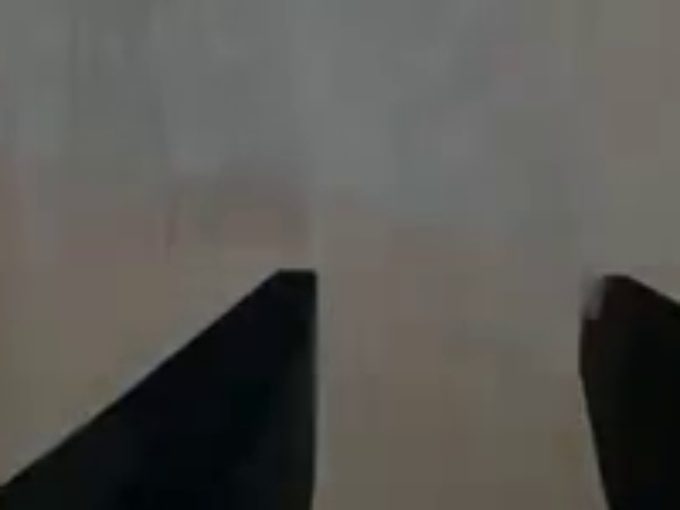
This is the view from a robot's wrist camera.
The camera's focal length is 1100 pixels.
real distance the surface at [504, 117] to the surface at [365, 450]:
2.0 inches
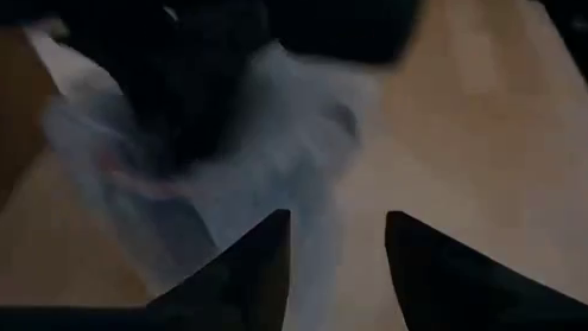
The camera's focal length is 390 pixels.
real distance the surface at [385, 170] to the surface at [217, 319]:
10.2 inches
